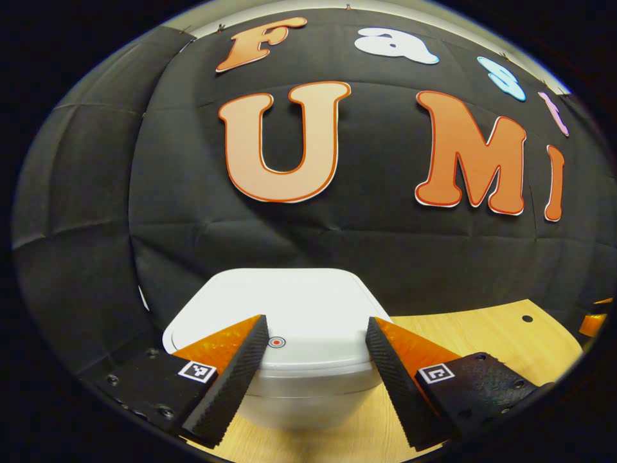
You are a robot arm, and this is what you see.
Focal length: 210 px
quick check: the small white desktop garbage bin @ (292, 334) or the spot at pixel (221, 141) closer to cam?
the small white desktop garbage bin @ (292, 334)
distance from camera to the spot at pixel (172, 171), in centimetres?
46.3cm
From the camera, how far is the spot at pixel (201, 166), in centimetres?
46.4cm
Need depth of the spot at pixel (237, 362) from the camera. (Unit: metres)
0.084m
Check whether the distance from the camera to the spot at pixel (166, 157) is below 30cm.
no
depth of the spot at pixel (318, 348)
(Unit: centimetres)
14.0cm
